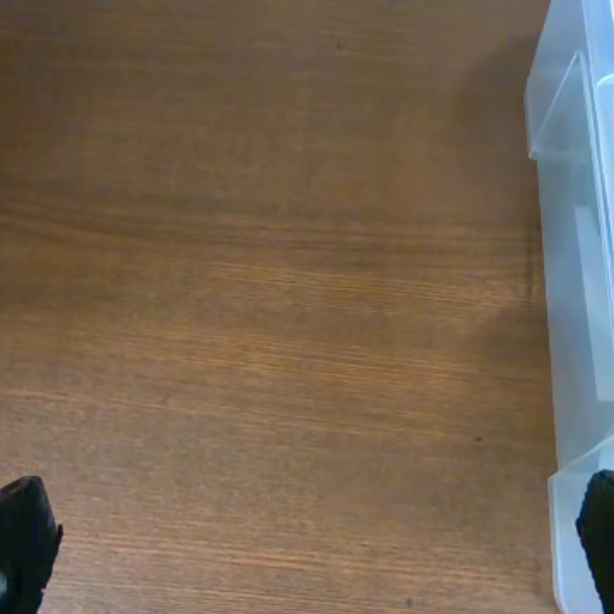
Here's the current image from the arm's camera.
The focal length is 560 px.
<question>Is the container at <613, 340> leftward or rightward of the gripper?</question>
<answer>right</answer>
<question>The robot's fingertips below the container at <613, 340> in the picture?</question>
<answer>yes</answer>
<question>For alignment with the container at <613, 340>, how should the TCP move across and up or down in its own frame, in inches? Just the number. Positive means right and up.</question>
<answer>[4.2, -1.0]</answer>
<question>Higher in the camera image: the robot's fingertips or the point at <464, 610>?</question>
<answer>the robot's fingertips</answer>
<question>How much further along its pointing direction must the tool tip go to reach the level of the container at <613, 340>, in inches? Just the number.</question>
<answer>4.1</answer>
